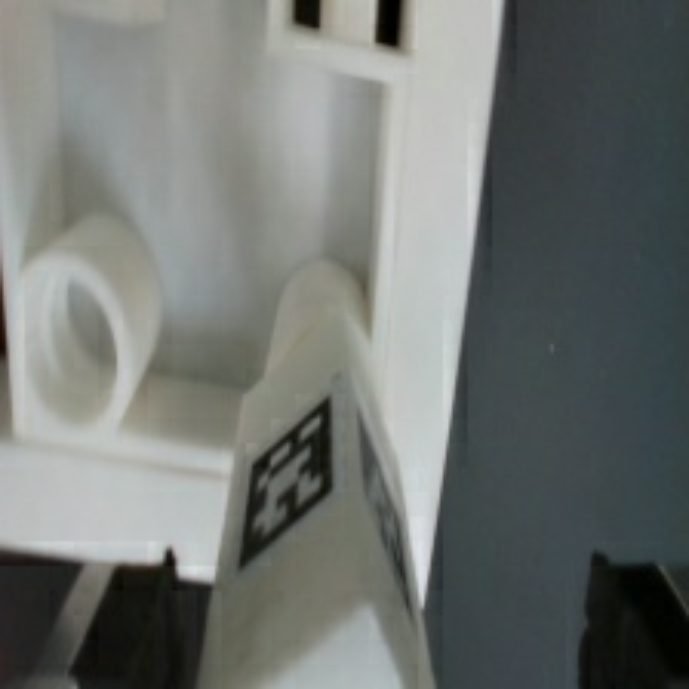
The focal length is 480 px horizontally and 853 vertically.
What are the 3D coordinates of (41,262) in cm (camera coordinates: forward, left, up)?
(13.0, 8.2, 1.1)

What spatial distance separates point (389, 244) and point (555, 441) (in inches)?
3.45

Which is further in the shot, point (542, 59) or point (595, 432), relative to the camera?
point (595, 432)

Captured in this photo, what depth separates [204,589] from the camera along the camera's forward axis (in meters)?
0.179

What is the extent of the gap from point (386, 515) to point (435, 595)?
0.334 feet

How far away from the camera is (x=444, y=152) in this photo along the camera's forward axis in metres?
0.125

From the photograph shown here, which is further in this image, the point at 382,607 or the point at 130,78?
the point at 130,78

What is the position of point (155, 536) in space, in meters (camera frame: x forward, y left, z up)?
(0.145, 0.058, -0.033)

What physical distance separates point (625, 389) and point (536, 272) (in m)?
0.044

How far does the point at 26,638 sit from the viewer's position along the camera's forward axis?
186 millimetres

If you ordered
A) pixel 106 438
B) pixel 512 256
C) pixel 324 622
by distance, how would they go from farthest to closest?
pixel 512 256 > pixel 106 438 > pixel 324 622

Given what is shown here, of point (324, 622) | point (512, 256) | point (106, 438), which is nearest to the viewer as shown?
point (324, 622)

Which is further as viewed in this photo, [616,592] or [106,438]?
[106,438]

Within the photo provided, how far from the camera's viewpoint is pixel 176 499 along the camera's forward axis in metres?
0.143

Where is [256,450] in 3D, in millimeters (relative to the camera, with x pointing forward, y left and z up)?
(110, 21, -14)

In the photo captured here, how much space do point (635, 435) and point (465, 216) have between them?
98 mm

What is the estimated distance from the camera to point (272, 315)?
0.529 feet

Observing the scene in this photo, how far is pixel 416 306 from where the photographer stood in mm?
133

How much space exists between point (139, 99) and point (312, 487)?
3.75 inches

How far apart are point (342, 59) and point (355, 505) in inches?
2.66

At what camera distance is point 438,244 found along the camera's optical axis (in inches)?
5.11

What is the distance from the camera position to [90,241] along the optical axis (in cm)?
13.9

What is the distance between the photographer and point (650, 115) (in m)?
0.155
